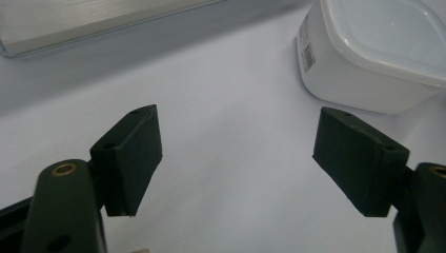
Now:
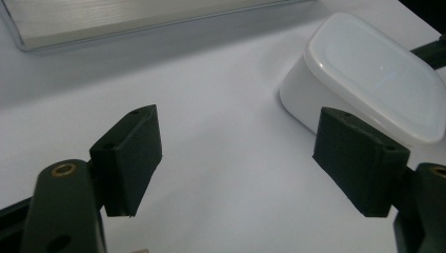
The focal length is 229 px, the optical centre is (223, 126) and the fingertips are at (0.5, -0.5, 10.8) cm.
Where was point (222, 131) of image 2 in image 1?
[229, 125]
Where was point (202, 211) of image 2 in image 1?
[206, 212]
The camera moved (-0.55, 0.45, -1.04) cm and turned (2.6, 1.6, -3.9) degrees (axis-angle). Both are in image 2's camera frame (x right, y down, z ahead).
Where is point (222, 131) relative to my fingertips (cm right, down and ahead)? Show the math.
In image 1: (229, 125)
Lens distortion: small
With the camera's turn undone = (229, 125) rotated by (-2.6, -1.6, 3.9) degrees = (222, 136)
Shift in y = 136 − 131 = 5 px, too small to triangulate
Depth ≈ 19.4 cm
Right of the camera = (x − centre x) × depth ÷ focal length = (222 − 223) × 19.4 ÷ 229 = -0.1 cm
Down from the camera = (y − centre y) × depth ÷ focal length = (131 − 126) × 19.4 ÷ 229 = 0.4 cm
Offset = (right, down, depth) − fingertips = (-0.1, 0.4, 19.4) − (0.5, -0.5, 10.8) = (-0.6, 0.9, 8.6) cm
Is that point where the fingertips would close? no
